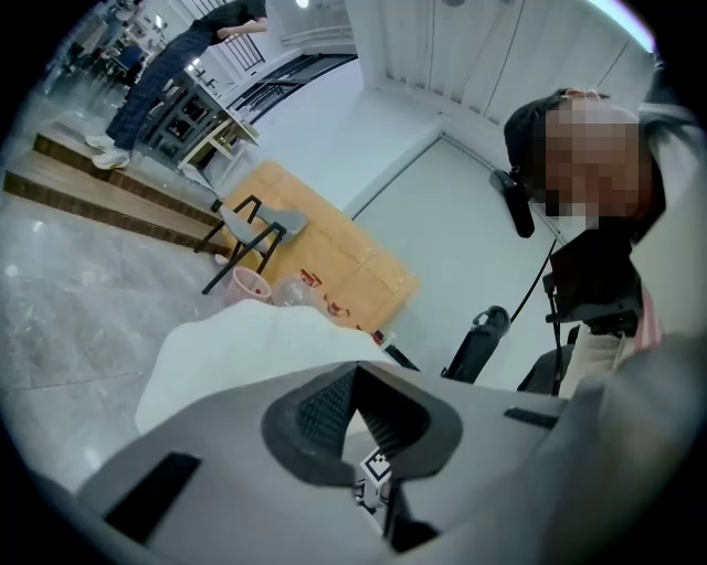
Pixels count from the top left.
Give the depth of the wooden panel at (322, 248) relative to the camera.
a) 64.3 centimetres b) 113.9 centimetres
b)
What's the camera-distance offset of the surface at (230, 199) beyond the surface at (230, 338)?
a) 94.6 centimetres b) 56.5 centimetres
a)
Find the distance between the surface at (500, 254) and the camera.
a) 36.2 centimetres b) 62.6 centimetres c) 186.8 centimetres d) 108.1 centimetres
d)
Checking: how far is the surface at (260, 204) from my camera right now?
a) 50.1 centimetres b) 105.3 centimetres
b)
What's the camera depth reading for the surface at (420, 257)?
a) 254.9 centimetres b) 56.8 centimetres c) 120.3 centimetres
c)
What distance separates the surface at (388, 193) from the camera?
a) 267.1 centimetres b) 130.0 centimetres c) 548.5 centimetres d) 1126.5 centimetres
b)
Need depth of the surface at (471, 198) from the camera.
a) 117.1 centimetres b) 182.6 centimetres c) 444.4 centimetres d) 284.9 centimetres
a)
